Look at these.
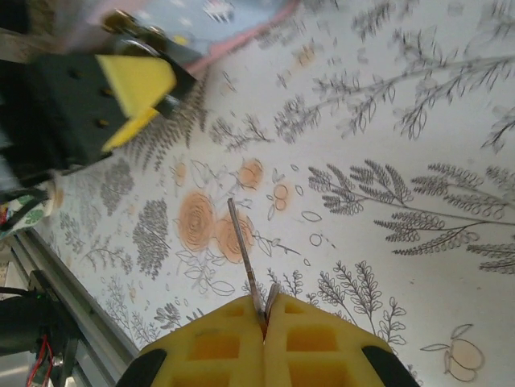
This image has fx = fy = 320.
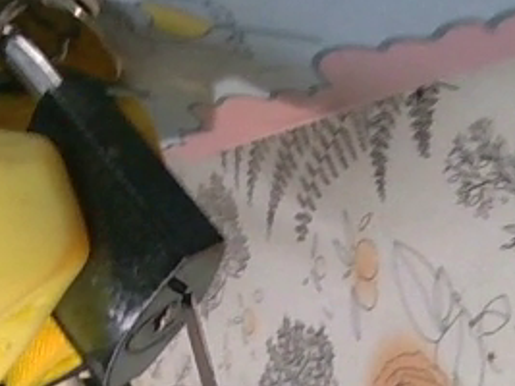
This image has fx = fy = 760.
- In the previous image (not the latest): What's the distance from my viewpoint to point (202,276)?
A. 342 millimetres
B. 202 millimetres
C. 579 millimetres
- B
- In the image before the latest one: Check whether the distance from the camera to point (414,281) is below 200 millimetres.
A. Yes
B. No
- A
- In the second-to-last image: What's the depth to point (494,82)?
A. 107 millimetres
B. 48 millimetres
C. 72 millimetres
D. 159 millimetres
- A
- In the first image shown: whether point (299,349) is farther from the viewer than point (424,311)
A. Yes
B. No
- B
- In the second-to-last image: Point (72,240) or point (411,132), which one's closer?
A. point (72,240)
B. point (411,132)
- B
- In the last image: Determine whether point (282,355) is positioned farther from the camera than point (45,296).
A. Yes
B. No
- A
